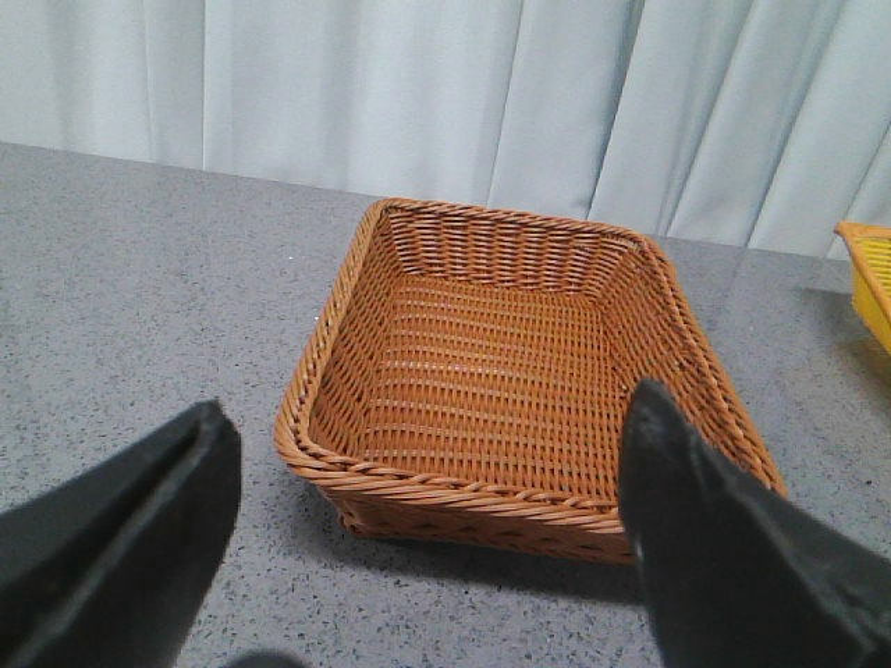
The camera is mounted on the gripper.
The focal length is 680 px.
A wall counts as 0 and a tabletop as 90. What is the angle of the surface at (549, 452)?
Roughly 89 deg.
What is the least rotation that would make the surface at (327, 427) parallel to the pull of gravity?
Roughly 22 deg.
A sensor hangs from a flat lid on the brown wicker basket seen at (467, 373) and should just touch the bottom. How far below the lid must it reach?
Roughly 0.057 metres.
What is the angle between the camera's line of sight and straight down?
Roughly 58 deg.
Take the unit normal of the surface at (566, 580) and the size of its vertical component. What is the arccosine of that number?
Roughly 0 deg.
